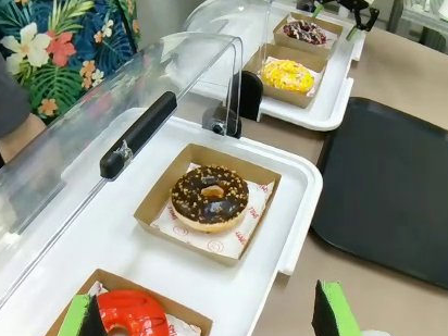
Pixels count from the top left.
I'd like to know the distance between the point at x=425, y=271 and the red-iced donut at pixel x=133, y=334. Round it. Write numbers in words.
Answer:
Thirty-six centimetres
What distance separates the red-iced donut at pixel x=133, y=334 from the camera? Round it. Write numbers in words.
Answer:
Thirty-two centimetres
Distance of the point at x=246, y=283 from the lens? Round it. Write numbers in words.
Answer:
Forty-one centimetres
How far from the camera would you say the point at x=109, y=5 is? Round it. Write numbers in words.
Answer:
Fifty-eight centimetres
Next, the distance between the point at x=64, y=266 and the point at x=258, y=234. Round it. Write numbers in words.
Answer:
Twenty-three centimetres
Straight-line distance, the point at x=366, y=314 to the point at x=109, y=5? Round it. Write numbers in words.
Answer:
Fifty-eight centimetres
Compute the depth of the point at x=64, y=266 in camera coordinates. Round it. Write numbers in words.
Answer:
Forty centimetres
